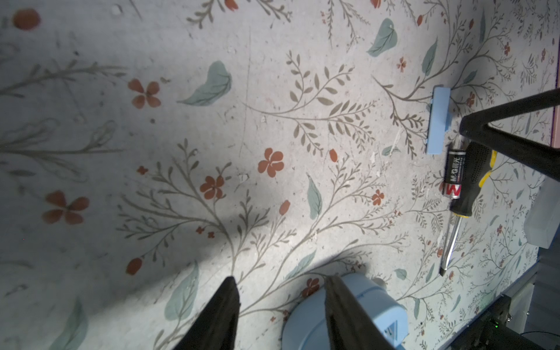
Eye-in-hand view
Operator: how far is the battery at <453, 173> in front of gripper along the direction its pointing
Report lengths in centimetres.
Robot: 11.5cm.
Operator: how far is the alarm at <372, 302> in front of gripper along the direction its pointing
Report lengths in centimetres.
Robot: 1.9cm.
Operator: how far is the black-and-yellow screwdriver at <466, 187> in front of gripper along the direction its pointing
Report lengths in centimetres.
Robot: 11.6cm.
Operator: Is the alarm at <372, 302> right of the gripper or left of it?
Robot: Right.
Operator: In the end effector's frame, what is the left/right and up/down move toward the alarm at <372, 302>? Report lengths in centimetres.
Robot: 6.2cm right; 4.3cm down.
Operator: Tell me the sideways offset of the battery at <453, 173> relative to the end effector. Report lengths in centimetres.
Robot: 17.7cm right.
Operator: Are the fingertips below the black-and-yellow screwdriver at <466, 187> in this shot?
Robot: Yes.
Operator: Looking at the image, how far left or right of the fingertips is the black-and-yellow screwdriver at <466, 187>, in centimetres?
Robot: 19.8cm right.
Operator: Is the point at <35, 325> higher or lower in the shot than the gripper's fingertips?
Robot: Lower.
